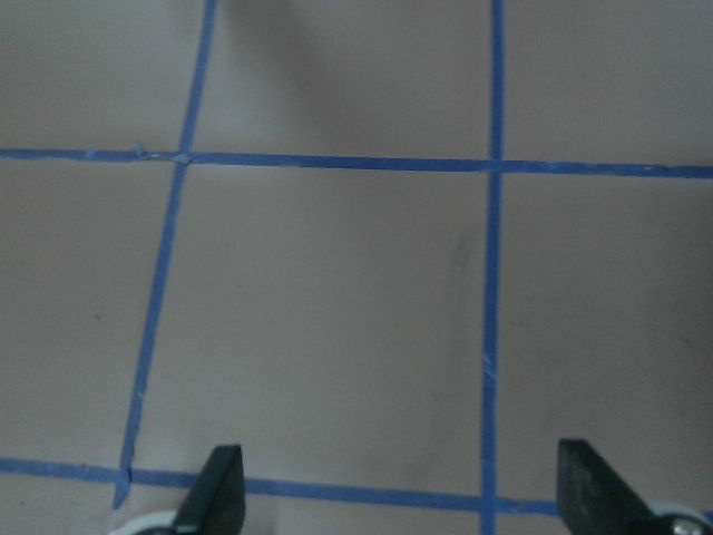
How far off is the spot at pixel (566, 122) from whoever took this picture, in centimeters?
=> Around 39.3 centimeters.
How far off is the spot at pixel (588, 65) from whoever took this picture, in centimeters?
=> Around 40.4 centimeters.
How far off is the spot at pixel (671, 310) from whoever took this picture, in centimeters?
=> Around 35.4 centimeters.
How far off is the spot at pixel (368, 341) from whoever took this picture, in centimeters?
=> Around 36.2 centimeters.
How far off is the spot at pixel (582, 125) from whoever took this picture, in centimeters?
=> Around 39.2 centimeters.
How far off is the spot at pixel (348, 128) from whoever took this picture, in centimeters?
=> Around 40.3 centimeters.
